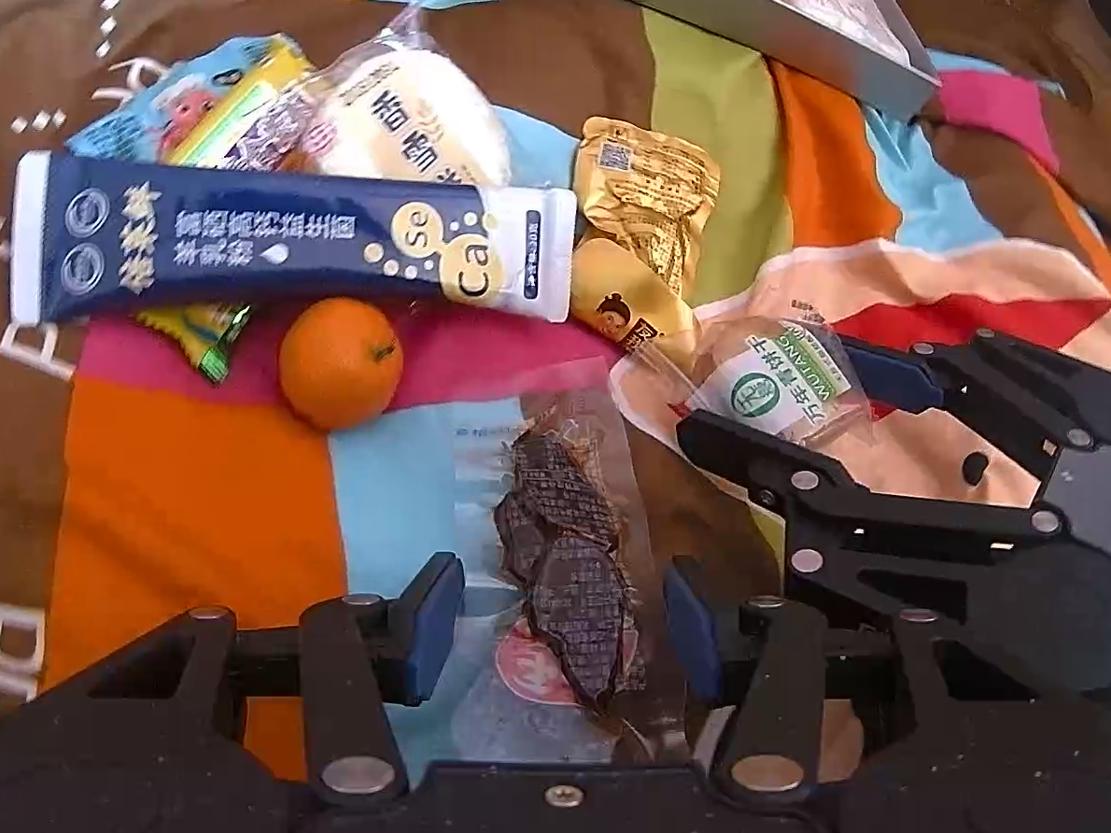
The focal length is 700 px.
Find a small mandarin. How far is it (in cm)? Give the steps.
Location: (341, 362)
Edges: (281, 392), (397, 334)
Span in the image = sqrt((397 - 281)^2 + (392 - 334)^2) = 130 px
True span ≈ 3.6 cm
Depth = focal length * true span / span in the image = 700 * 3.6 / 130 = 19.4 cm
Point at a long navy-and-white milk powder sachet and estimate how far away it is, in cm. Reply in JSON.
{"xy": [287, 248], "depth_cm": 17.4}
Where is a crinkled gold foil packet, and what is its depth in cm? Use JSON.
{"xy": [644, 197], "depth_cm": 26.9}
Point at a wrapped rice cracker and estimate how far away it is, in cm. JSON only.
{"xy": [408, 122], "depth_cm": 20.4}
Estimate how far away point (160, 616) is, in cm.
12.4
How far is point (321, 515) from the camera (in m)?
0.168
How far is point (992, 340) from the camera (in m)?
0.196
